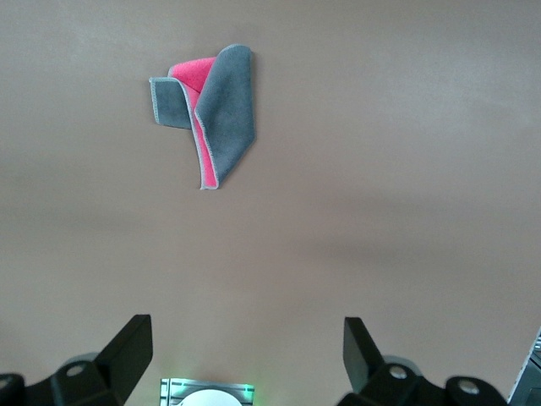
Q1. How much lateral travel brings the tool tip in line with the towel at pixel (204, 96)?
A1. left 90 mm

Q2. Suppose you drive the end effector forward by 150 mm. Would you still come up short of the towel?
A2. yes

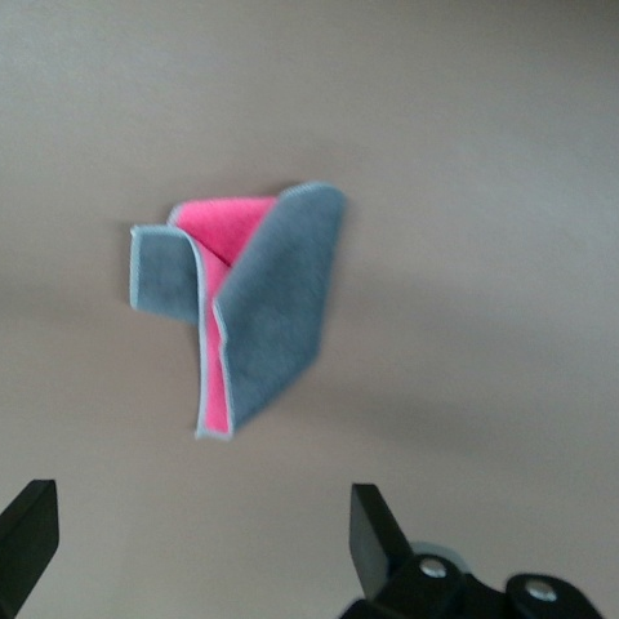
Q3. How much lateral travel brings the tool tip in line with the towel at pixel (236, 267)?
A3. right 9 mm

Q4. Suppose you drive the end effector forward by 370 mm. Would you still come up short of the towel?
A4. no

